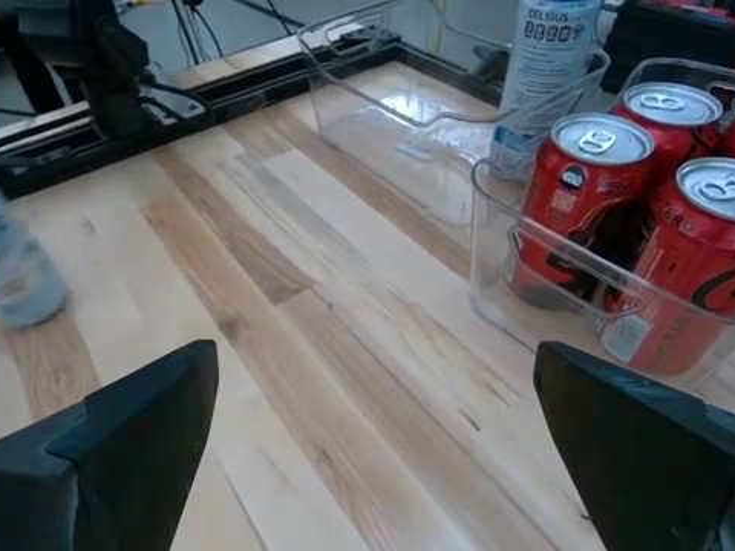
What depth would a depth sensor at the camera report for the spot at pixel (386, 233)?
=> 43.3 centimetres
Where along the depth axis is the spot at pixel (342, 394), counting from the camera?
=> 32.1 centimetres
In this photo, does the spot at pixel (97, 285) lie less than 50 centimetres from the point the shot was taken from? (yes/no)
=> yes
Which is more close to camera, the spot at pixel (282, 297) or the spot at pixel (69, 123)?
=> the spot at pixel (282, 297)
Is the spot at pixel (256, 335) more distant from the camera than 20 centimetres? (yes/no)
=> yes
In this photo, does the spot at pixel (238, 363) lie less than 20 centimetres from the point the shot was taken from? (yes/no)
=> no
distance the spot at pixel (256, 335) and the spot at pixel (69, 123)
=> 40.2 centimetres
